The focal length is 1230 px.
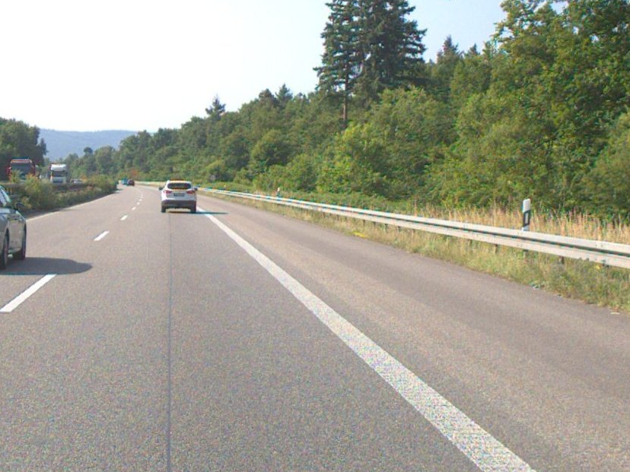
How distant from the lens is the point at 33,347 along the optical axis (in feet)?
37.4

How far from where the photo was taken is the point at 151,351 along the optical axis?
37.1 feet

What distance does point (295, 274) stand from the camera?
21.6 metres

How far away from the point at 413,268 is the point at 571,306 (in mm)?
7398

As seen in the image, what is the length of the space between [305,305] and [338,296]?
58.0 inches

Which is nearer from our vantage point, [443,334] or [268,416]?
[268,416]

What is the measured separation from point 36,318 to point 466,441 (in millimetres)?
7410

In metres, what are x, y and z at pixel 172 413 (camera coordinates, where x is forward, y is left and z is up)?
(8.44, 0.98, -1.17)

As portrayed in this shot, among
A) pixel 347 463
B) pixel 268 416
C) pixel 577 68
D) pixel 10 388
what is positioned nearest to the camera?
pixel 347 463

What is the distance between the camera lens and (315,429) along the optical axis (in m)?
7.89

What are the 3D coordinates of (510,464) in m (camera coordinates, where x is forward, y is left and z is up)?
(7.11, -1.09, -1.23)

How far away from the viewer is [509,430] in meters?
8.11

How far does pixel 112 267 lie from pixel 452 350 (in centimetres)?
1148

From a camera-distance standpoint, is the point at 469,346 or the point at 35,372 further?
the point at 469,346

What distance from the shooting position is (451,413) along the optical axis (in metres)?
8.67

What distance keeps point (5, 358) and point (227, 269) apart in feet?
39.3

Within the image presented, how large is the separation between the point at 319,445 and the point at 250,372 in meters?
2.81

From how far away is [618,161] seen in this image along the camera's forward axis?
49.4 meters

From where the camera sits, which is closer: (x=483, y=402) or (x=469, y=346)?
(x=483, y=402)

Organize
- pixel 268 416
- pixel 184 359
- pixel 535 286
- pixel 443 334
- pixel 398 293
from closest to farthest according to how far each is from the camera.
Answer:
pixel 268 416
pixel 184 359
pixel 443 334
pixel 398 293
pixel 535 286

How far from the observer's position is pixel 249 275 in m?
21.1

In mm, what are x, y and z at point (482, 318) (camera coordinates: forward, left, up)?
(15010, -1997, -932)

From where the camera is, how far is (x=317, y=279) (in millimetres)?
20387
